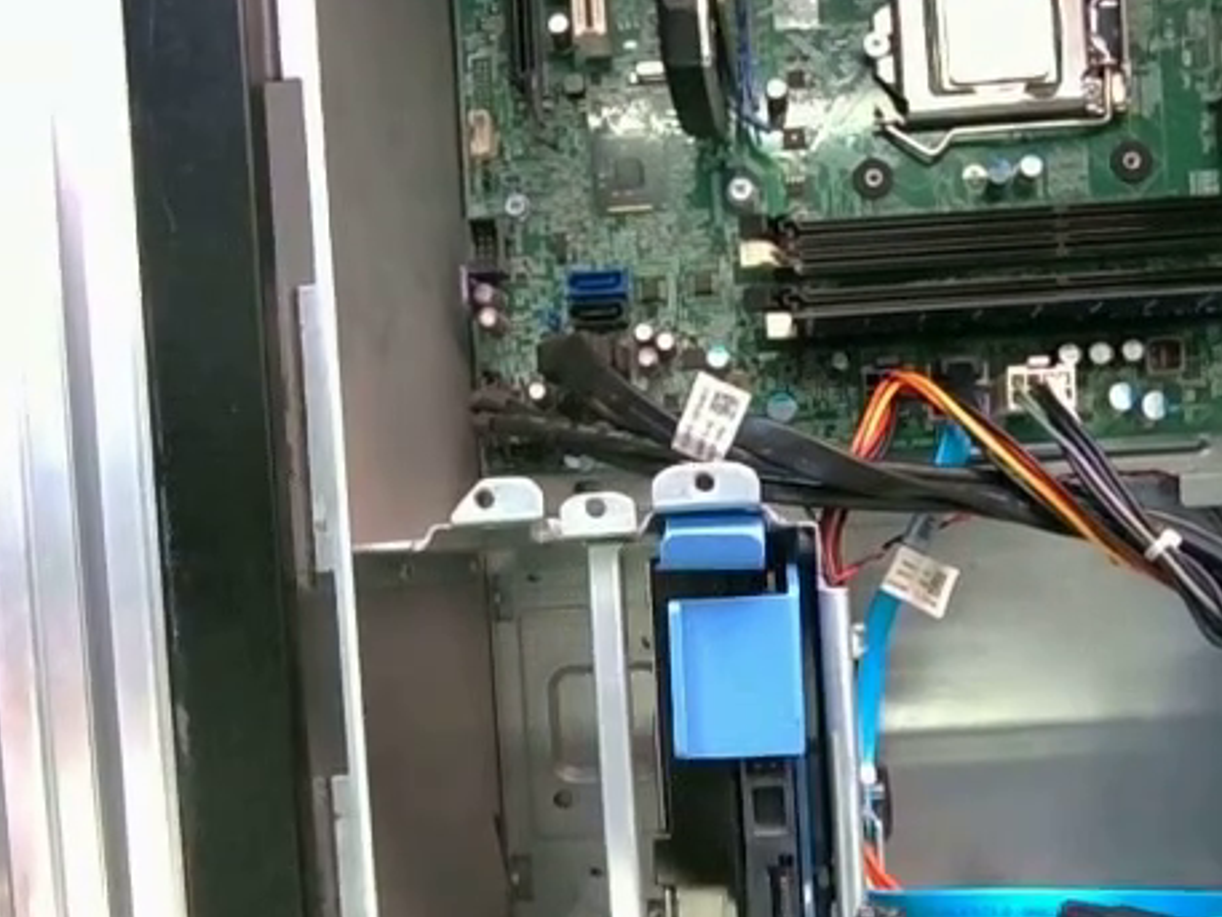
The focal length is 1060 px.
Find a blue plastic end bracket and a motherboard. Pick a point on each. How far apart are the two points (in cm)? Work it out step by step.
Blue plastic end bracket: pixel (736, 648), depth ≈ 17.3 cm
Motherboard: pixel (790, 153), depth ≈ 31.0 cm
Offset across the image ≈ 13.5 cm
Depth offset = 31.0 − 17.3 = 13.7 cm
Total distance = √(offset across the image² + depth offset²) = √(13.5² + 13.7²) = 19.2 cm
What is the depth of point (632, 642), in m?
0.180
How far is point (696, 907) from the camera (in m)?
0.179
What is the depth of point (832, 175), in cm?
31.0
